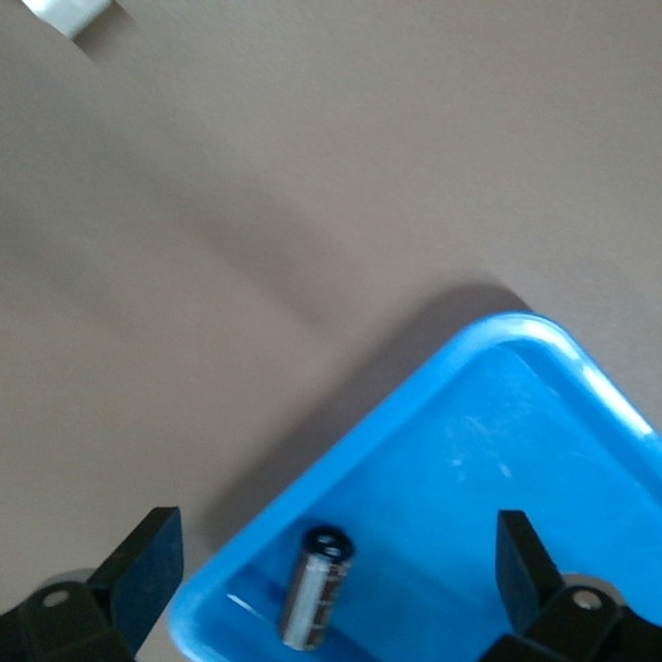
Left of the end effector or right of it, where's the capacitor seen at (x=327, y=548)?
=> Left, I think.
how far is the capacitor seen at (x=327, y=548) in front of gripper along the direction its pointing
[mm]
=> The capacitor seen at (x=327, y=548): 112 mm.
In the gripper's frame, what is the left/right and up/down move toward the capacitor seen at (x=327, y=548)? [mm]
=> It's 14 mm left and 59 mm down.
